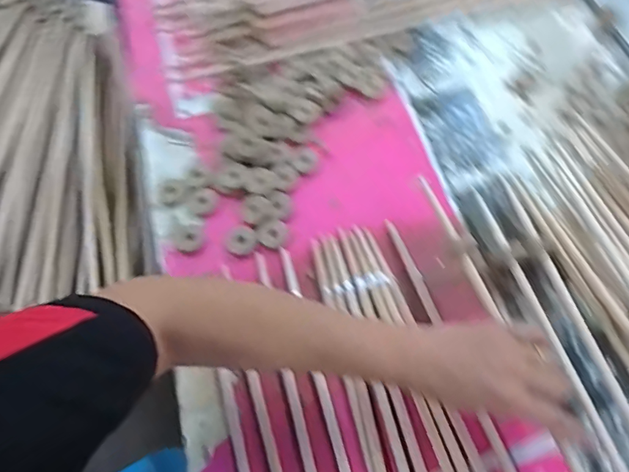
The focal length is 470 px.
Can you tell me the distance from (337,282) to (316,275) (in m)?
0.026

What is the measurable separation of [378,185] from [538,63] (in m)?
0.284

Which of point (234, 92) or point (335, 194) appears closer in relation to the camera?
point (335, 194)

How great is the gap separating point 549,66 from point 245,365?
0.548 m

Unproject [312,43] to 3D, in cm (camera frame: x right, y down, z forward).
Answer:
(-0.2, -26.3, 64.8)

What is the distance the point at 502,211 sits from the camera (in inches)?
21.03

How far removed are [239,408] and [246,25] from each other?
498mm

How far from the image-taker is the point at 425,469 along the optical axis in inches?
17.32

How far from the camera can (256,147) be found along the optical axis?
0.583m

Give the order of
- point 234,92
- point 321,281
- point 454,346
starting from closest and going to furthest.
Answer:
point 454,346 < point 321,281 < point 234,92

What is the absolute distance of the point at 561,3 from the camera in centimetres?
65.0

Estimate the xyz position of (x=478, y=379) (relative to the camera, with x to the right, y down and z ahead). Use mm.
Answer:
(133, 116, 375)

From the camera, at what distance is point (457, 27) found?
0.652 m

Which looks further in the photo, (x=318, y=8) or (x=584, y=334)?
(x=318, y=8)

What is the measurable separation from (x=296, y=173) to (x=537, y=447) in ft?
1.295

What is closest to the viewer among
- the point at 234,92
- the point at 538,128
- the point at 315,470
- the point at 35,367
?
the point at 35,367

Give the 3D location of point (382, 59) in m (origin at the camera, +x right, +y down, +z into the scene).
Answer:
(0.094, -0.242, 0.643)

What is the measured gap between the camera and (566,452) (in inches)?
16.77

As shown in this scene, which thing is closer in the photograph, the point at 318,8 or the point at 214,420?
the point at 214,420

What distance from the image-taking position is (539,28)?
64.2 cm

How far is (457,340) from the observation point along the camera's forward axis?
39.9 cm

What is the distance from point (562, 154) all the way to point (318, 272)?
334mm

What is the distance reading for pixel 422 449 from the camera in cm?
44.5
